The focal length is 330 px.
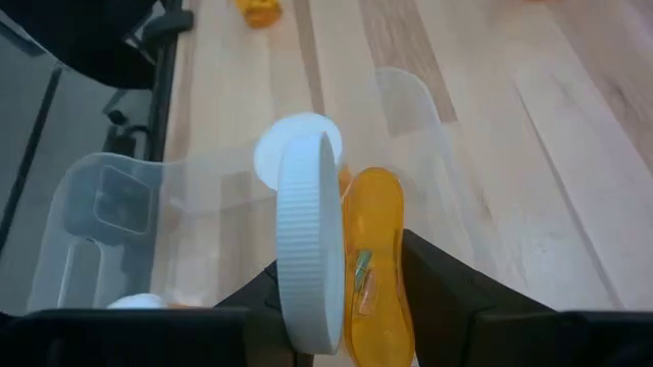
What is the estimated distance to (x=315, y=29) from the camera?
0.297 metres

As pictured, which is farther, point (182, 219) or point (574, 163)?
point (182, 219)

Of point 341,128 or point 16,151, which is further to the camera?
point 16,151

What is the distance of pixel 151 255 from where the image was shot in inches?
9.32

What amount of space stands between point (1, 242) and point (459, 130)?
1.996 meters

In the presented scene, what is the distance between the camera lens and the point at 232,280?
217 millimetres

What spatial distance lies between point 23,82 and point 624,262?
2.726 metres

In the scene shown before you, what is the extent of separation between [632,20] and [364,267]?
0.902 ft

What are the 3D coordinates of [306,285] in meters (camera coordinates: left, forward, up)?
(0.003, 0.052, -0.016)

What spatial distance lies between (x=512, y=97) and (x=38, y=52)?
1524mm

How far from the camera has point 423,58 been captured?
25.4 cm

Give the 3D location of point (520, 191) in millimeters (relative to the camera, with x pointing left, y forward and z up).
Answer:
(-115, 196, -3)

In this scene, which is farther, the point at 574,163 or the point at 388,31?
the point at 388,31

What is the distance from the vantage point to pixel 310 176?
61 mm

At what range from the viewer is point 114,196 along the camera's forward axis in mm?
219

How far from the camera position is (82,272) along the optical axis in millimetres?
191

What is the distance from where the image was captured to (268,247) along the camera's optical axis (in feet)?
0.725

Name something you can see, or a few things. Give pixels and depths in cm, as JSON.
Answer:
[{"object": "held bottle", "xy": [372, 267], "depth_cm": 8.7}]
